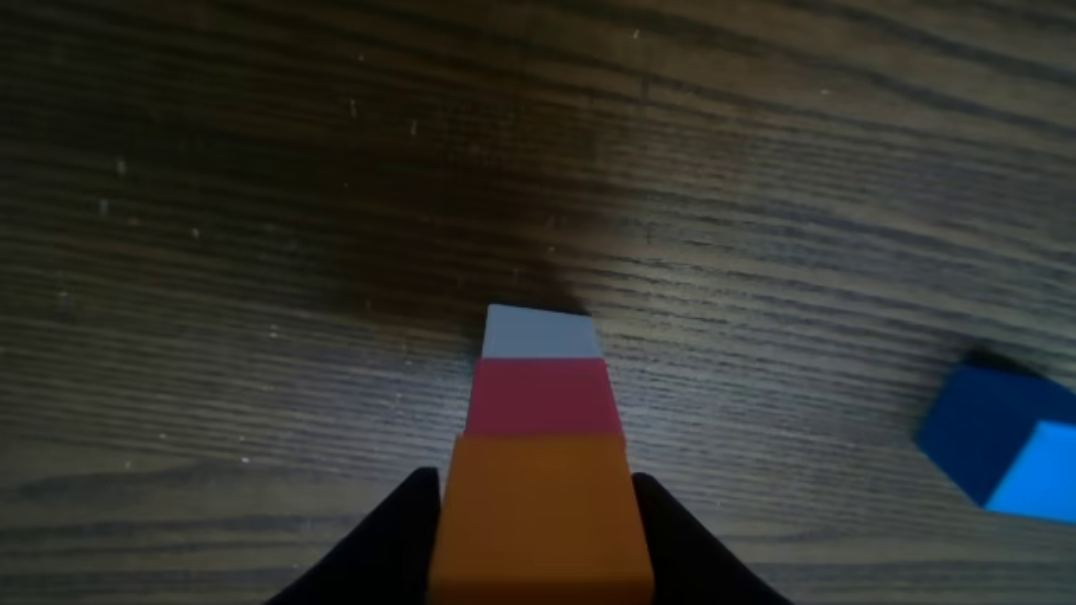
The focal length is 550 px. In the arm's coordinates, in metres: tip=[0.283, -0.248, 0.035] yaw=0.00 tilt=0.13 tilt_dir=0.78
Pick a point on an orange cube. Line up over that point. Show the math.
Orange cube: pixel (540, 528)
Going straight down, the gripper lands at: (522, 377)
Error right in the image ≈ 0.001 m
Error up in the image ≈ 0.017 m (measured in the arm's xy plane; from this camera angle, the point appears below the landing spot)
Image right, in the arm's axes = (cos(yaw), sin(yaw)) = (cos(0.00), sin(0.00)) = (1.000, 0.000)
Image up, in the arm's axes = (-sin(yaw), cos(yaw)) = (0.000, 1.000)
Move = error right * image right + error up * image up = 0.001 * (1.000, 0.000) + 0.017 * (0.000, 1.000) = (0.001, 0.017) m
Goal = tip + move = (0.283, -0.248) + (0.001, 0.017) = (0.284, -0.231) m
Distance to move = sqrt(0.001^2 + 0.017^2) = 0.017 m
Lined up before moving (within 0.02 m)? 0.017 < 0.02, so yes
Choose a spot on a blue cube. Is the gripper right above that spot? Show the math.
Blue cube: pixel (999, 427)
Going straight down, the gripper lands at: (522, 377)
Error right in the image ≈ 0.109 m
Error up in the image ≈ -0.006 m
Image right, in the arm's axes = (cos(yaw), sin(yaw)) = (cos(0.00), sin(0.00)) = (1.000, 0.000)
Image up, in the arm's axes = (-sin(yaw), cos(yaw)) = (0.000, 1.000)
Move = error right * image right + error up * image up = 0.109 * (1.000, 0.000) + (-0.006) * (0.000, 1.000) = (0.109, -0.006) m
Goal = tip + move = (0.283, -0.248) + (0.109, -0.006) = (0.392, -0.254) m
Distance to move = sqrt(0.109^2 + (-0.006)^2) = 0.109 m
Lined up (within 0.02 m)? 0.109 >= 0.02, so no
